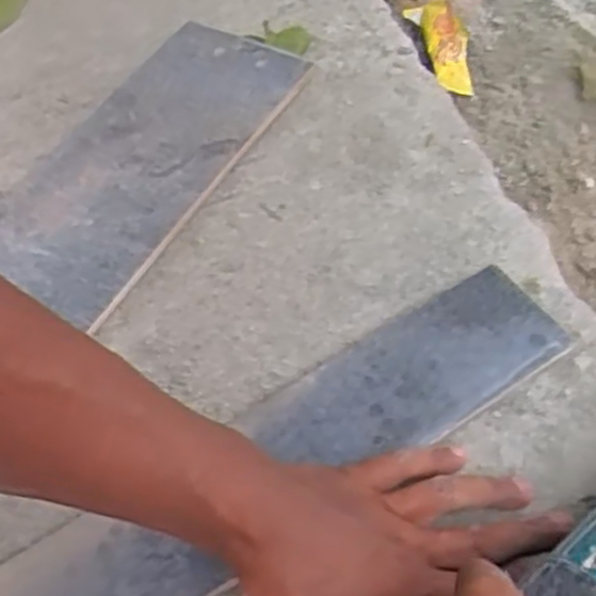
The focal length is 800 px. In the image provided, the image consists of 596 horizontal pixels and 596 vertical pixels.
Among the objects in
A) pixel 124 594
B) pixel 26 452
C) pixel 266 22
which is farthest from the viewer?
pixel 266 22

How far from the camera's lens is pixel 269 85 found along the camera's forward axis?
0.578 metres

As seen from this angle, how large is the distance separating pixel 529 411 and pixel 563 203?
0.818 ft

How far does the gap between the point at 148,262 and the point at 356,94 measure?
21.3 centimetres

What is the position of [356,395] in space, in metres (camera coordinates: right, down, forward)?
(0.032, 0.054, 0.451)

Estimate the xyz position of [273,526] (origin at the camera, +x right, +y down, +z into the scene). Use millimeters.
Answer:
(-10, 92, 332)

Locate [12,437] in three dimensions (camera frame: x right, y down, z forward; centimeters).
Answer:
(-10.2, 5.0, 28.6)

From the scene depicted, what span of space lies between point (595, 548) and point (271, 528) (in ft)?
0.427

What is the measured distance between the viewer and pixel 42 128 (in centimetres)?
59.3

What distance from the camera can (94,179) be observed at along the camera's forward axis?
54.3 centimetres

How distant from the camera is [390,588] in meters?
0.359

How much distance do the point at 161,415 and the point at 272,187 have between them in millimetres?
263

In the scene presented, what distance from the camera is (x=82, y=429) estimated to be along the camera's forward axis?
0.972 feet

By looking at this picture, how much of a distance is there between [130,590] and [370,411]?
0.152m

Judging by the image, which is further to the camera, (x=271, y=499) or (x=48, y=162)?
(x=48, y=162)

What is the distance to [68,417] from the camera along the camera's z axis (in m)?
0.292

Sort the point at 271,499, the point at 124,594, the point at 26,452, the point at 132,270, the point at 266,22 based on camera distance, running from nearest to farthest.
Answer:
the point at 26,452, the point at 271,499, the point at 124,594, the point at 132,270, the point at 266,22

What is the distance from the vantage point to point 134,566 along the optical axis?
0.399 meters

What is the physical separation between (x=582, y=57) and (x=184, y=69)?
377 millimetres

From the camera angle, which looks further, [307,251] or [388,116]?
[388,116]

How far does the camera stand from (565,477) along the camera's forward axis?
1.419 feet

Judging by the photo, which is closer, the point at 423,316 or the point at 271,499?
the point at 271,499

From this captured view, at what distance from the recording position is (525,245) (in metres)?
0.515
